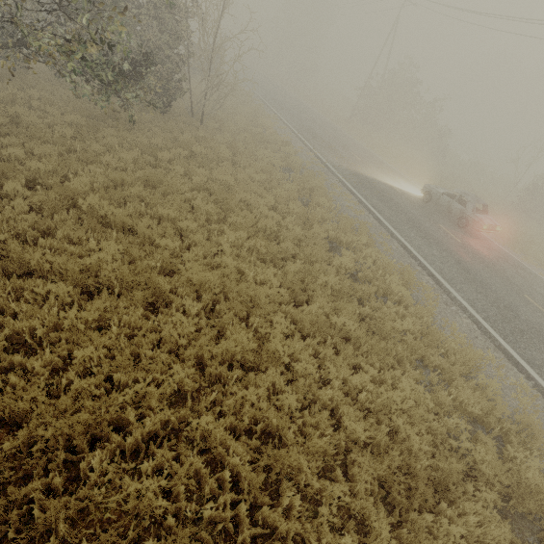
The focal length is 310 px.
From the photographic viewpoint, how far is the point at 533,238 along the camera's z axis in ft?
59.6

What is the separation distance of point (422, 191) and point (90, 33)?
643 inches

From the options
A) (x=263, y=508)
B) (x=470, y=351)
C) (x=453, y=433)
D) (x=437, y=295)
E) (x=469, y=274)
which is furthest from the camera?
(x=469, y=274)

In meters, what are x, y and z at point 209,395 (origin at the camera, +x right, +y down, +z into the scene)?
(-0.98, 1.93, 4.78)

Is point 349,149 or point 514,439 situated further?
point 349,149

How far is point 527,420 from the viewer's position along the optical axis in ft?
19.1

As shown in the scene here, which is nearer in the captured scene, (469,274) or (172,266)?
(172,266)

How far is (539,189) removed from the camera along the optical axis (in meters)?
22.2

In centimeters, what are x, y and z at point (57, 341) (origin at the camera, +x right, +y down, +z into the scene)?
(-348, 113, 500)

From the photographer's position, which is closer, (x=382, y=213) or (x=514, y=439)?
(x=514, y=439)

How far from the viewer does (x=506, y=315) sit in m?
9.71

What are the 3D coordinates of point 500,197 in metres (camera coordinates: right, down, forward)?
(19.95, -6.46, 26.91)

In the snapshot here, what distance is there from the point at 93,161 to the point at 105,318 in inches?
264

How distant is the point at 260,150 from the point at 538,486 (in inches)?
595

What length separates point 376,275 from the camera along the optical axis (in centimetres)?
922

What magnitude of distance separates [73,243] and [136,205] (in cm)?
216

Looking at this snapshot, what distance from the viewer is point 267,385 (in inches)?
202

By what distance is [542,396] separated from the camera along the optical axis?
24.1 feet

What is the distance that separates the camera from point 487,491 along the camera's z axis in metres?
4.65

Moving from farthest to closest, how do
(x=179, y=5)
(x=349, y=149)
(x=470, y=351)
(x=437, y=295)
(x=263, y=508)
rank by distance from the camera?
(x=349, y=149)
(x=179, y=5)
(x=437, y=295)
(x=470, y=351)
(x=263, y=508)

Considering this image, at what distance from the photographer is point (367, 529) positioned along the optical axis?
13.7 ft
